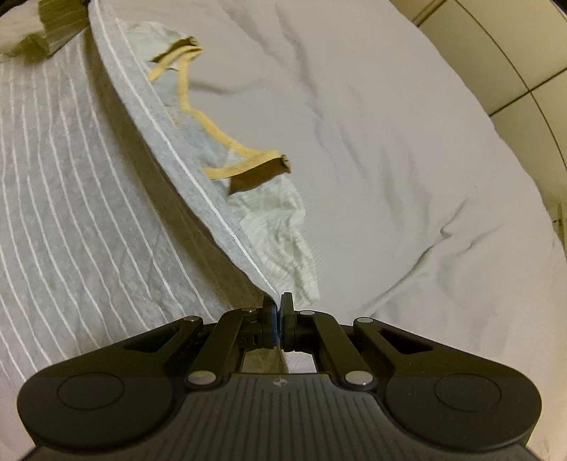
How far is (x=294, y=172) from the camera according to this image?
0.862 feet

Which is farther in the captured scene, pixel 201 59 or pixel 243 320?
pixel 201 59

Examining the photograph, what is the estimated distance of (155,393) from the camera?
0.153ft

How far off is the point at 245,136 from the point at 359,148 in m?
0.141

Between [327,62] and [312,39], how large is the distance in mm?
55

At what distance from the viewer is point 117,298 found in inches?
7.14

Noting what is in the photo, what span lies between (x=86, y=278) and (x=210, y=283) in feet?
0.362

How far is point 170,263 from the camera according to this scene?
0.205 meters

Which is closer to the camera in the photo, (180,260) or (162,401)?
(162,401)

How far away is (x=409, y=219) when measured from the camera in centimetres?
30.4

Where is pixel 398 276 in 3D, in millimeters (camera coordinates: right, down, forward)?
(125, 34, 276)

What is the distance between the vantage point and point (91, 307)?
170 millimetres

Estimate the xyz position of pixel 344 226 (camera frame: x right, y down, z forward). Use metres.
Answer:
(0.060, -0.020, 0.270)

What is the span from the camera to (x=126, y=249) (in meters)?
0.191

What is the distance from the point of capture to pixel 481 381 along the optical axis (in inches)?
1.82

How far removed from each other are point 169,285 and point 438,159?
1.350 feet

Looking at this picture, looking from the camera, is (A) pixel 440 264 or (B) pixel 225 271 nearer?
(B) pixel 225 271

